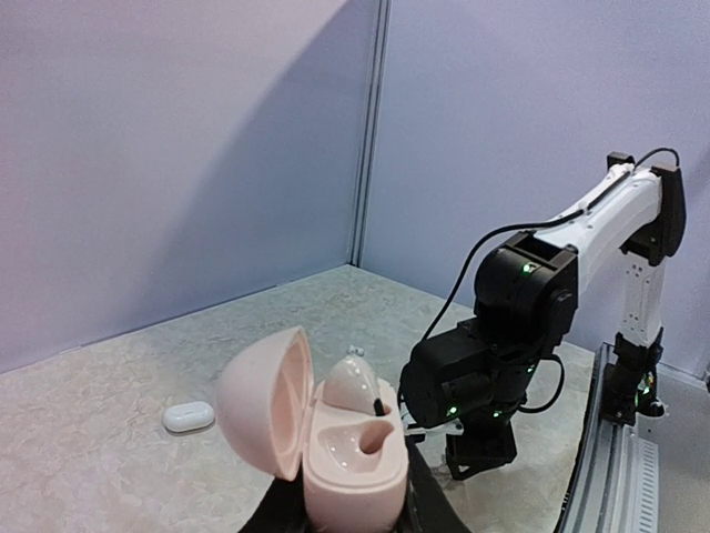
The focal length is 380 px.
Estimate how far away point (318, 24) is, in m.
0.774
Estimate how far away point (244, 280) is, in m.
0.826
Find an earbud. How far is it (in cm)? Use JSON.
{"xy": [351, 388], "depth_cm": 8.2}
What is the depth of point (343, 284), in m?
0.941
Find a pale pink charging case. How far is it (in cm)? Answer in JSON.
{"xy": [277, 422], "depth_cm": 6.7}
